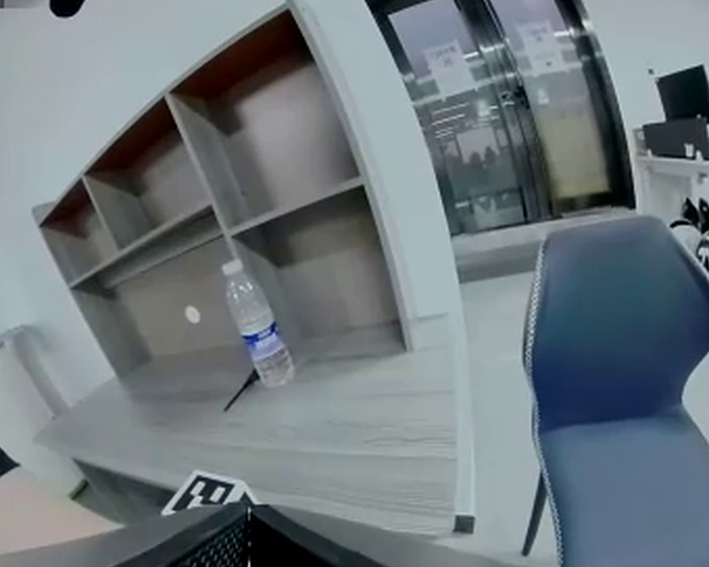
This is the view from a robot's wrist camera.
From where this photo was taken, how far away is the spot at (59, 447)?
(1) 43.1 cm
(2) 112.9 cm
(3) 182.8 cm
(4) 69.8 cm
1
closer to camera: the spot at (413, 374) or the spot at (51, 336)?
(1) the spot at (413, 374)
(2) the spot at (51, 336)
1
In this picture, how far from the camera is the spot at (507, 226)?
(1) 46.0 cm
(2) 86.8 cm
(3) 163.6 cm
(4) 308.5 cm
4
